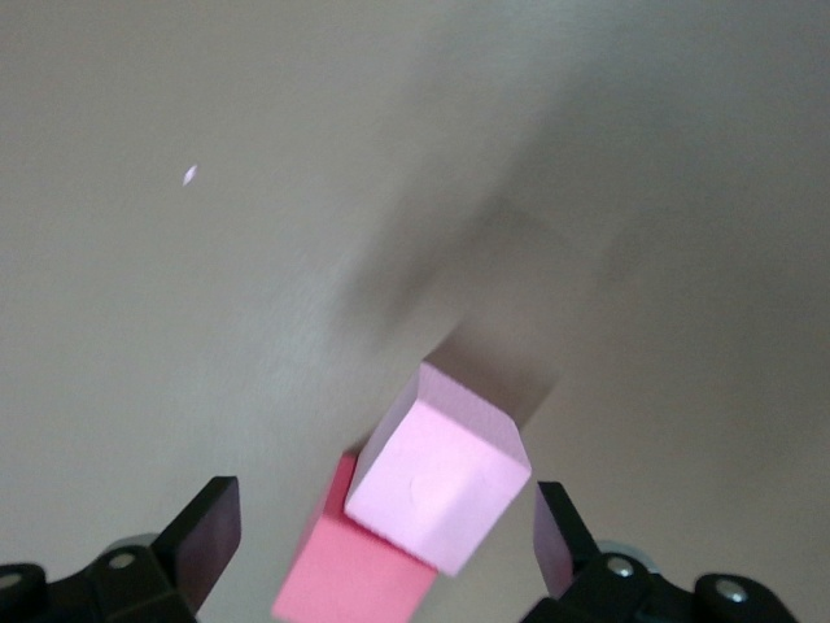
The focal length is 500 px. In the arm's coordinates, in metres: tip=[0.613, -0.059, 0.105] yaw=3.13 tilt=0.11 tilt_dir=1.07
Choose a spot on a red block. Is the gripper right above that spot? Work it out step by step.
Red block: at (357, 573)
Where the gripper would land: (401, 440)
Offset right in the image ≈ -0.022 m
Offset up in the image ≈ -0.066 m
Image right, in the arm's axes = (cos(yaw), sin(yaw)) = (cos(3.13), sin(3.13)) = (-1.000, 0.012)
Image up, in the arm's axes = (-sin(yaw), cos(yaw)) = (-0.012, -1.000)
Move = offset right * image right + offset up * image up = -0.022 * (-1.000, 0.012) + (-0.066) * (-0.012, -1.000) = (0.023, 0.066) m
New position = tip + move = (0.613, -0.059) + (0.023, 0.066) = (0.636, 0.007) m
Distance to move = sqrt(0.023^2 + 0.066^2) = 0.070 m
Lined up (within 0.02 m)? 0.070 >= 0.02, so no
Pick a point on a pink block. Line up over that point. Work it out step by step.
Pink block: at (441, 467)
Where the gripper would land: (401, 440)
Offset right in the image ≈ 0.017 m
Offset up in the image ≈ -0.013 m
Image right, in the arm's axes = (cos(yaw), sin(yaw)) = (cos(3.13), sin(3.13)) = (-1.000, 0.012)
Image up, in the arm's axes = (-sin(yaw), cos(yaw)) = (-0.012, -1.000)
Move = offset right * image right + offset up * image up = 0.017 * (-1.000, 0.012) + (-0.013) * (-0.012, -1.000) = (-0.017, 0.013) m
New position = tip + move = (0.613, -0.059) + (-0.017, 0.013) = (0.596, -0.046) m
Distance to move = sqrt((-0.017)^2 + 0.013^2) = 0.021 m
Lined up already (within 0.02 m)? 0.021 >= 0.02, so no
